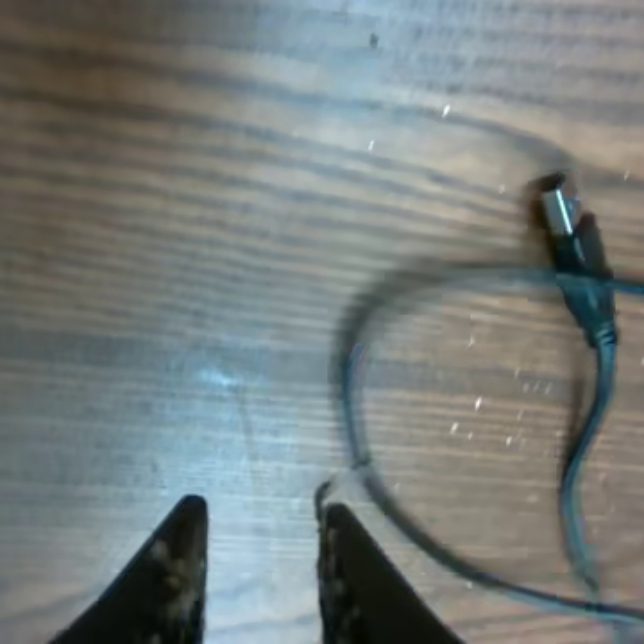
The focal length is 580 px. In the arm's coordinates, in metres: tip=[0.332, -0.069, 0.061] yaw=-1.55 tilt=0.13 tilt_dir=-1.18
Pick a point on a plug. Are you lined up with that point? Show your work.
Plug: pixel (575, 231)
Where the gripper would land: (236, 344)
Gap right in the picture: about 0.092 m
Gap up in the picture: about 0.030 m
Picture right, in the arm's axes = (cos(yaw), sin(yaw)) = (cos(-1.55), sin(-1.55)) = (0.021, -1.000)
Picture up, in the arm's axes = (-sin(yaw), cos(yaw)) = (1.000, 0.021)
Move = gap right * picture right + gap up * picture up = 0.092 * (0.021, -1.000) + 0.030 * (1.000, 0.021) = (0.032, -0.091) m
New position = tip + move = (0.332, -0.069) + (0.032, -0.091) = (0.364, -0.160) m
Distance to move = sqrt(0.032^2 + (-0.091)^2) = 0.096 m
Lined up (within 0.02 m)? 0.096 >= 0.02, so no
